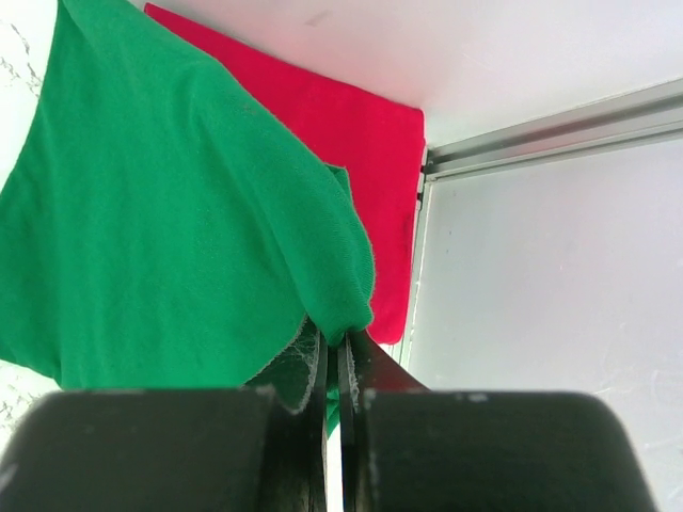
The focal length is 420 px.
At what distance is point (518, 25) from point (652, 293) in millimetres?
199

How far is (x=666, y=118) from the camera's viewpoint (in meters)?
0.281

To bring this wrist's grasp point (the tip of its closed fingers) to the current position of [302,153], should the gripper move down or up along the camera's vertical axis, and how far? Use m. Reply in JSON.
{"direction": "up", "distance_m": 0.056}

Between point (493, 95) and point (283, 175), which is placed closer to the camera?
point (283, 175)

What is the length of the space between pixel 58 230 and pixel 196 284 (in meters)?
0.102

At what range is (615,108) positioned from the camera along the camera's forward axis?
0.303m

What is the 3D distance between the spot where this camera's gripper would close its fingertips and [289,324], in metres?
0.017

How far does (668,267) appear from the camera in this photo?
277 mm

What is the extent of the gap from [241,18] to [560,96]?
9.35 inches

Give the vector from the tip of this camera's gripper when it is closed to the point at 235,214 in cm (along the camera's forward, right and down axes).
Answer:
(0.9, -3.7, -3.7)

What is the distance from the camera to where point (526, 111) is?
0.343 metres

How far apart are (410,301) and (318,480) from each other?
1.338ft

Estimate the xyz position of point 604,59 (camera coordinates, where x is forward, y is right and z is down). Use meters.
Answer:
(0.260, 0.167, -0.125)

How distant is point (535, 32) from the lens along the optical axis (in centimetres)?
24.5

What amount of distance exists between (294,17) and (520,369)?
0.323 meters

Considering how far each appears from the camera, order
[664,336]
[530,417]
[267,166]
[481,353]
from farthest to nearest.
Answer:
1. [481,353]
2. [664,336]
3. [267,166]
4. [530,417]

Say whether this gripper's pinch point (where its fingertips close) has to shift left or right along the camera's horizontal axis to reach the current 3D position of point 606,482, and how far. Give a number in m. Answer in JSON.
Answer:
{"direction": "right", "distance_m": 0.021}

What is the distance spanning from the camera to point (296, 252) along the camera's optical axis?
0.422 feet

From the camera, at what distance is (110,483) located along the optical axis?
30 mm

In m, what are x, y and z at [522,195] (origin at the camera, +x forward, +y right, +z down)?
(0.380, 0.167, -0.056)

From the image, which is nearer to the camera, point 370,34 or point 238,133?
point 238,133

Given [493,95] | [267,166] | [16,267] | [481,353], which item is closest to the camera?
[267,166]

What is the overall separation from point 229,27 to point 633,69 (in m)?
0.267

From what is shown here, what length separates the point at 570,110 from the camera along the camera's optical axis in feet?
1.079

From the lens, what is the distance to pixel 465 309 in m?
0.413

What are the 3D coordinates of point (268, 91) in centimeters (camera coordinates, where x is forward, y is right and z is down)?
(29.8, -5.1, -11.9)

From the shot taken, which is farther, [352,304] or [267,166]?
[267,166]
